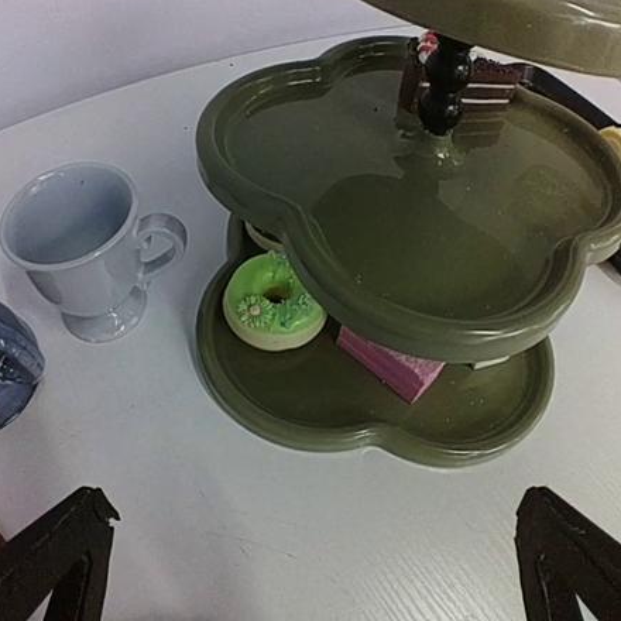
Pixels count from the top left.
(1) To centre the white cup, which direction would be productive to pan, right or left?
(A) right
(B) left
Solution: (B)
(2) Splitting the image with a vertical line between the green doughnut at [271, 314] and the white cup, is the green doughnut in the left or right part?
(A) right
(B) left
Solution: (A)
